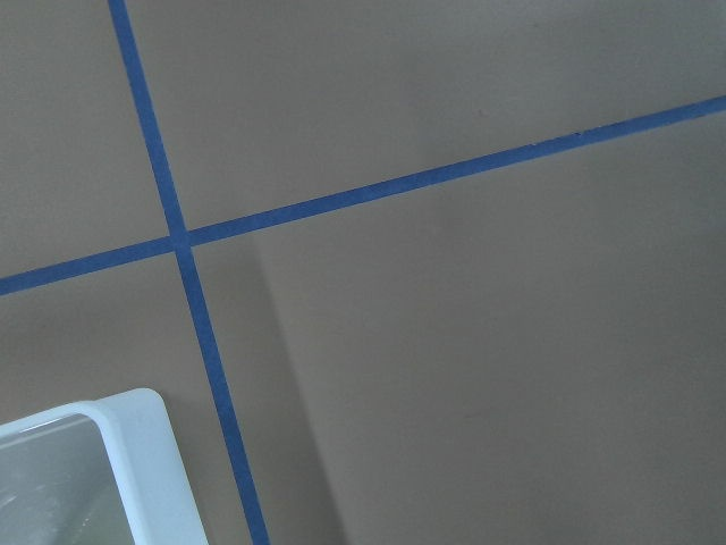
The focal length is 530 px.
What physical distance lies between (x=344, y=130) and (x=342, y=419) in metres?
0.179

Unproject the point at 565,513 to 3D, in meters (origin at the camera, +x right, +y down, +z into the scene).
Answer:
(0.128, 0.150, 0.333)

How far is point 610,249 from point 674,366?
0.087 metres

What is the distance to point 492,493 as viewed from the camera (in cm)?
32.9

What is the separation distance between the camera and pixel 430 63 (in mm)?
337

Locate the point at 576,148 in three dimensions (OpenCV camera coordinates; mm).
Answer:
(139, -83, 344)

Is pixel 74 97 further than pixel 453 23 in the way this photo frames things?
No

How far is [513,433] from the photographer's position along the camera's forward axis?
1.090 ft

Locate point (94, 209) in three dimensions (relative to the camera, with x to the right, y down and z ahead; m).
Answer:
(-0.161, -0.040, 0.315)

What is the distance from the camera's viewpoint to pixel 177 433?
314mm

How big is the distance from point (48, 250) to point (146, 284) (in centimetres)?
6.1

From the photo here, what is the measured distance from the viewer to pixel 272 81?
0.328 metres

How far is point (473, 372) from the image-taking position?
33.2cm

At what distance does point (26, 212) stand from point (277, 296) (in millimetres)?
155

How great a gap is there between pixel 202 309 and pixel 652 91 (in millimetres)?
325

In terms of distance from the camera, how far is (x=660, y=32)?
353mm

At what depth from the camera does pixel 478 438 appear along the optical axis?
33.0 cm

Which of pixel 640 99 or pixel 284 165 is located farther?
pixel 640 99

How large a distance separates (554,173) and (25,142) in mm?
326

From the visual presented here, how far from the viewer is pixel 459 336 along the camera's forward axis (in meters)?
0.332

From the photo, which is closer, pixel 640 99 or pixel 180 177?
pixel 180 177
